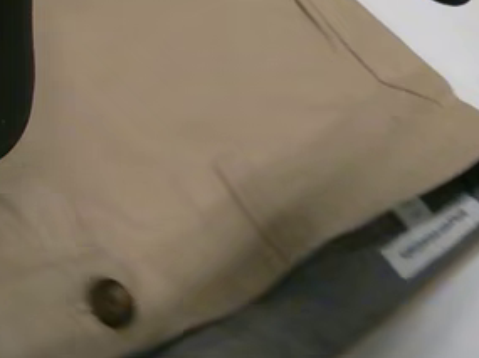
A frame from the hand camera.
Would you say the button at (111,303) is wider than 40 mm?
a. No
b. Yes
a
